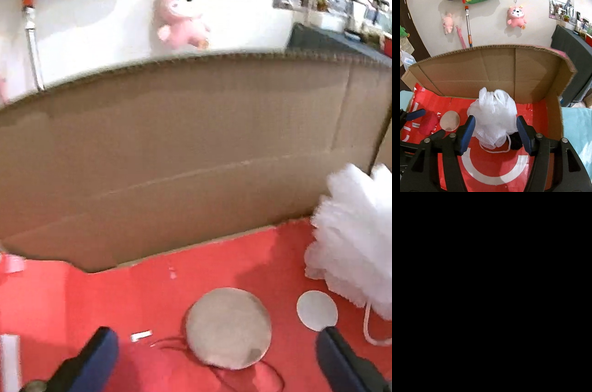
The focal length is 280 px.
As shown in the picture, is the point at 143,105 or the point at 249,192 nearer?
the point at 143,105

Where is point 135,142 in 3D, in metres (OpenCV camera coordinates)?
(-0.035, -0.032, 0.160)

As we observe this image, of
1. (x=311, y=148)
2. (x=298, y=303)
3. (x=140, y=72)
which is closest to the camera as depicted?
(x=140, y=72)

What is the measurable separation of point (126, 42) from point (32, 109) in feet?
2.99

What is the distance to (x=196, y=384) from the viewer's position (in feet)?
0.47

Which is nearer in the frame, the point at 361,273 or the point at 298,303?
the point at 361,273

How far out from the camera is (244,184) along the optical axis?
0.679 ft

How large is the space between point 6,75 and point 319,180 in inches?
41.64

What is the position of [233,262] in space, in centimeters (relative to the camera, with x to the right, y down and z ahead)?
(2.8, 5.0, 20.6)

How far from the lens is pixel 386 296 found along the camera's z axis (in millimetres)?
146

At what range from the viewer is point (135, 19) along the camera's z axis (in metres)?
0.82

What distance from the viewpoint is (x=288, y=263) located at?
20.2cm

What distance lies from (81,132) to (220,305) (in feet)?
0.44

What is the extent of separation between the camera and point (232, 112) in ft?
0.53

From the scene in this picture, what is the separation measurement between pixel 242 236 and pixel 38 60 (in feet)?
3.19

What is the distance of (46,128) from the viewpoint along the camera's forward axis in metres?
0.14

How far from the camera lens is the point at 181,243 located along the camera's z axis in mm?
231

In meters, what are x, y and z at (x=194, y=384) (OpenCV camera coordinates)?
(-0.003, 0.113, 0.143)

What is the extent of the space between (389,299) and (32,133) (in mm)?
240

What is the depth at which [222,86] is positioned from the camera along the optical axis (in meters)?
0.15

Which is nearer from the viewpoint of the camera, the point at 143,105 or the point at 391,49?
the point at 143,105

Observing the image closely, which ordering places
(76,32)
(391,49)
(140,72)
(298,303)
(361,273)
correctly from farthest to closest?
(76,32), (391,49), (298,303), (361,273), (140,72)

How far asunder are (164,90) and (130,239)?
11.7cm
